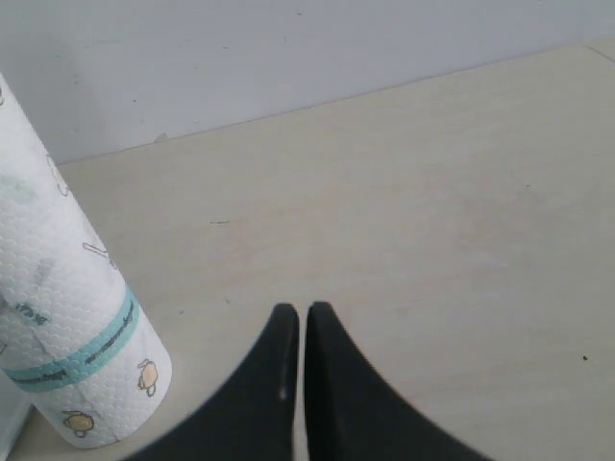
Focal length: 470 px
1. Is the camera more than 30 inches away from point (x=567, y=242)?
nope
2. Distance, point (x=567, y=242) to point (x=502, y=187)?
roughly 3 inches
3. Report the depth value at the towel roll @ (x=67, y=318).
roughly 10 inches
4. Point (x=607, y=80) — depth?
roughly 21 inches
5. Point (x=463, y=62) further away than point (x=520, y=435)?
yep
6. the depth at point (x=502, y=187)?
roughly 17 inches
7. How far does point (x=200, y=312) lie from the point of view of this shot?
roughly 15 inches
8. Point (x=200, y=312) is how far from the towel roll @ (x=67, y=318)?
roughly 5 inches
